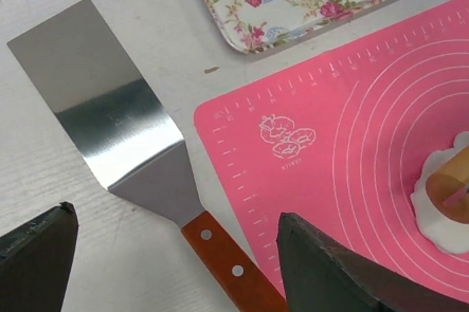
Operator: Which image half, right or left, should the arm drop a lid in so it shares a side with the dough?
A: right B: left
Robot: A
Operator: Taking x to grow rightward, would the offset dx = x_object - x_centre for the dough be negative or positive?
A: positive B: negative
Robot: A
